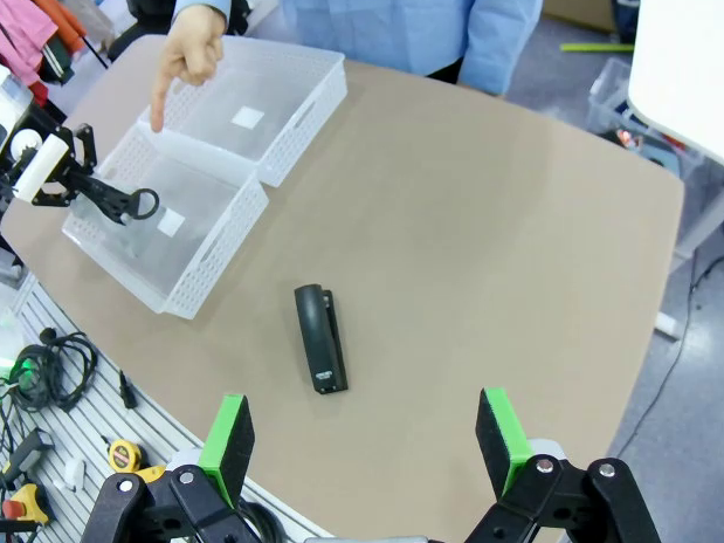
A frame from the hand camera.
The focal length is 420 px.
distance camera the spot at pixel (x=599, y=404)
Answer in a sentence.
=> From the viewpoint of this photo, the spot at pixel (x=599, y=404) is 39.1 centimetres away.
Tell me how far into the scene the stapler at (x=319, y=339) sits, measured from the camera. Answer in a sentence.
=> The picture puts the stapler at (x=319, y=339) at a depth of 43.7 centimetres.
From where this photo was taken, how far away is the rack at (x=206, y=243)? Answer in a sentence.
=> Measured from the camera, the rack at (x=206, y=243) is 47.7 centimetres away.
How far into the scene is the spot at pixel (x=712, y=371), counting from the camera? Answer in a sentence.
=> Measured from the camera, the spot at pixel (x=712, y=371) is 109.5 centimetres away.
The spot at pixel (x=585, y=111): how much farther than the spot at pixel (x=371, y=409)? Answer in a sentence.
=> Measured from the camera, the spot at pixel (x=585, y=111) sits behind the spot at pixel (x=371, y=409) by 114.0 centimetres.
